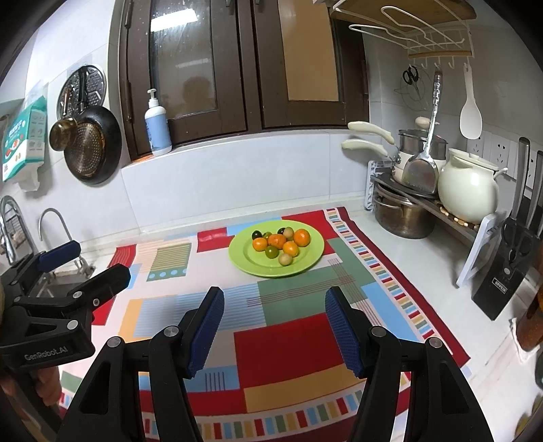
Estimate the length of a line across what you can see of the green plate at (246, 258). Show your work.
True size ≈ 21.8 cm
Edge pixels: (229, 252), (324, 245)
Apparent size = sqrt((324 - 229)^2 + (252 - 245)^2) = 95 px
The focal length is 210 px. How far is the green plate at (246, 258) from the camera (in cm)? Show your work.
Distance = focal length * true size / apparent size = 210 * 21.8 / 95 = 48.2 cm
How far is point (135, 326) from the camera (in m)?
0.31
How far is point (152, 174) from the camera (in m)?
0.47
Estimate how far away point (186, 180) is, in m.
0.50
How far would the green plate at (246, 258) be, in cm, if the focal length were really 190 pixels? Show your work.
Distance = focal length * true size / apparent size = 190 * 21.8 / 95 = 43.6 cm
